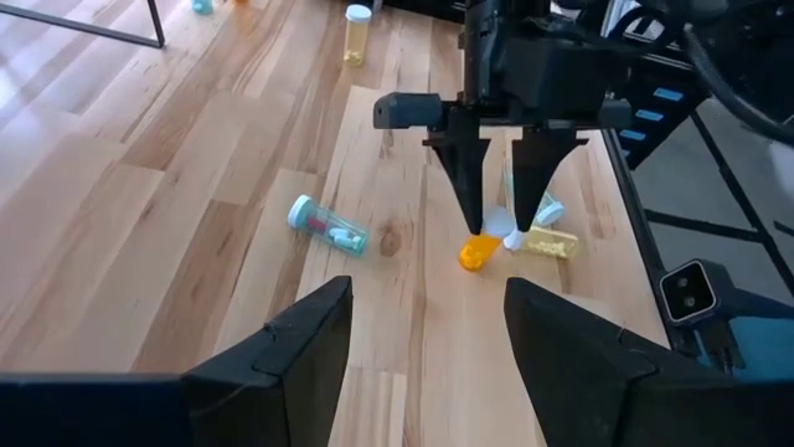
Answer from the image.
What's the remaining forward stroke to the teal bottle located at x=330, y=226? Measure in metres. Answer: 0.217 metres ahead.
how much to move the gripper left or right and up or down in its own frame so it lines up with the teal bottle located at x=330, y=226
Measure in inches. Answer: You'd move 2.7 inches left and 2.3 inches down.
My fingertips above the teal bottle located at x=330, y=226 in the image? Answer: No.
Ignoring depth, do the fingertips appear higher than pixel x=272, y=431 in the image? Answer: Yes.
